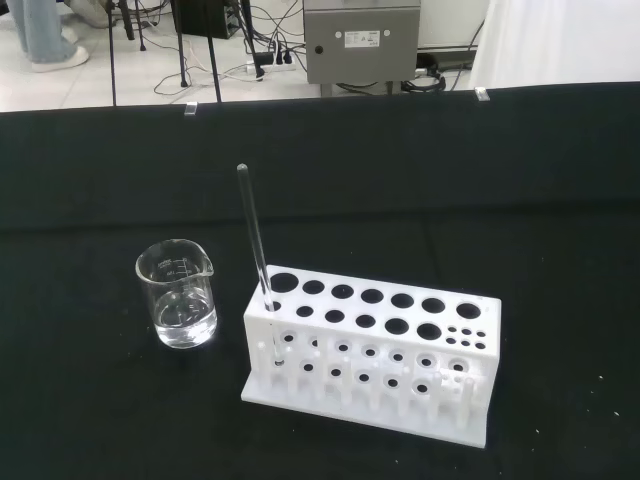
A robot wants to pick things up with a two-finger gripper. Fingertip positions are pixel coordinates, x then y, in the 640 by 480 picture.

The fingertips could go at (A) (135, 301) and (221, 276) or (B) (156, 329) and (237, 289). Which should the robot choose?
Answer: A

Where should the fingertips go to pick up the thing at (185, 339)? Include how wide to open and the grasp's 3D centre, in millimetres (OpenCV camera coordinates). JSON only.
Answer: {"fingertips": [[131, 293], [221, 271]], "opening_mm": 90, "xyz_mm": [-148, 42, 620]}

